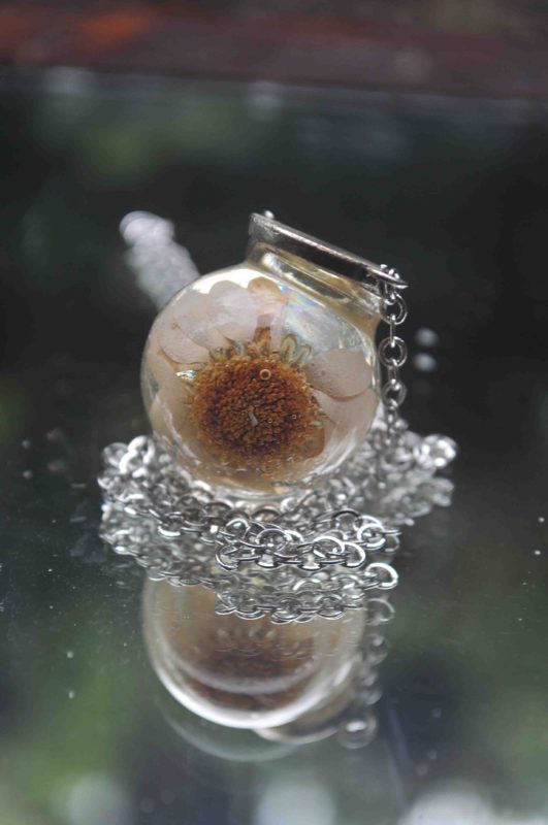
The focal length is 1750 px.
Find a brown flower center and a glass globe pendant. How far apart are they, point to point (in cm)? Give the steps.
Brown flower center: pixel (254, 408), depth ≈ 14.5 cm
Glass globe pendant: pixel (266, 366), depth ≈ 14.5 cm
Offset in the image plane ≈ 0.4 cm
Depth offset = 14.5 − 14.5 = 0.0 cm
Distance = √(offset in the image plane² + depth offset²) = √(0.4² + 0.0²) = 0.4 cm
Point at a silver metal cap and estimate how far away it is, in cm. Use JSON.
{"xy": [319, 252], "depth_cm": 14.5}
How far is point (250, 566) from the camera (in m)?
0.149
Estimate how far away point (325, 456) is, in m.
0.149
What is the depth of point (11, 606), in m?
0.141
